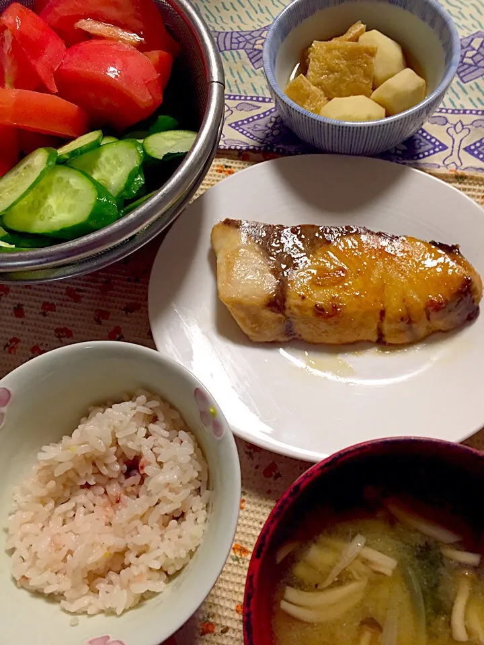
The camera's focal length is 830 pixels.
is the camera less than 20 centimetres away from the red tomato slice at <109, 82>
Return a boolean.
False
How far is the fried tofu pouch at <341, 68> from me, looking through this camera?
Roughly 49.6 centimetres.
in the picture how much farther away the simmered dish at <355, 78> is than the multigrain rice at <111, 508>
The gap is 10.8 centimetres.
